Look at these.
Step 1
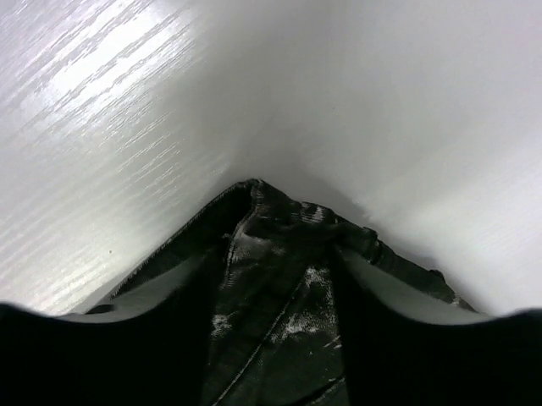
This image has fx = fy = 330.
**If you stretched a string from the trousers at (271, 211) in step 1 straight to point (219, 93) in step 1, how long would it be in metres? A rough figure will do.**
approximately 0.05 m

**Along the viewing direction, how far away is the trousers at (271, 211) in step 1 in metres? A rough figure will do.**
approximately 0.13 m

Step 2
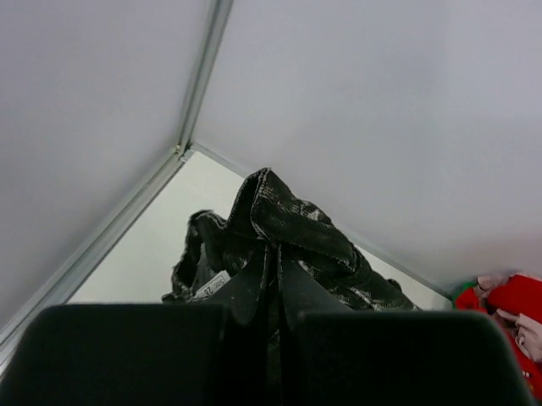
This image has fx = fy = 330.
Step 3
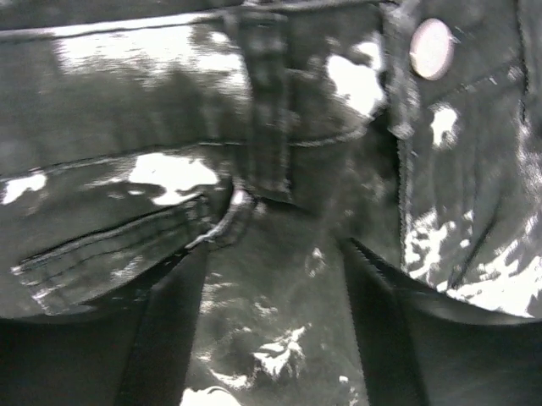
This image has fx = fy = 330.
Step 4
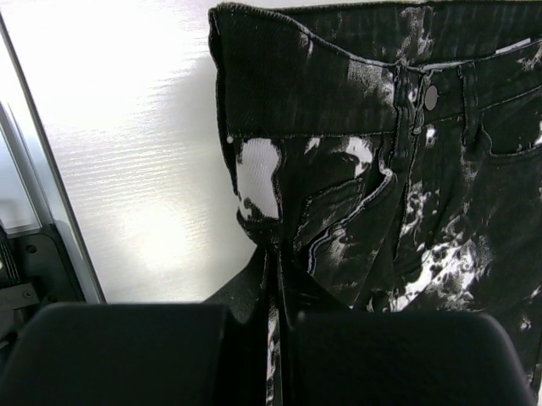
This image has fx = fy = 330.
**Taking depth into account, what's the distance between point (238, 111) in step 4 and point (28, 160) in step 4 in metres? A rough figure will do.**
approximately 0.17 m

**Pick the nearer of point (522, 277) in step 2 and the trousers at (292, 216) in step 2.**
the trousers at (292, 216) in step 2

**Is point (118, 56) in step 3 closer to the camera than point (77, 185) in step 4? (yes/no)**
yes

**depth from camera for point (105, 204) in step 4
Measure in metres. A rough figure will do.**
approximately 0.23 m

